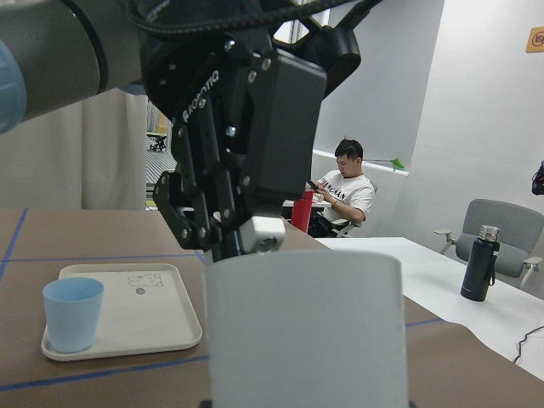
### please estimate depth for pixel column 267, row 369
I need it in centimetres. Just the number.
11.4

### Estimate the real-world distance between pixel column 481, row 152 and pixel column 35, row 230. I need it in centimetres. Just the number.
281.4

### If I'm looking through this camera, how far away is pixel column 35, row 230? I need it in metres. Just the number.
0.978

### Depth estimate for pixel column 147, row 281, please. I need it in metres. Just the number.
0.787

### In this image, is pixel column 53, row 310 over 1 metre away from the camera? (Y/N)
N

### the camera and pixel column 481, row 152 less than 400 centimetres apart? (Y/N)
Y

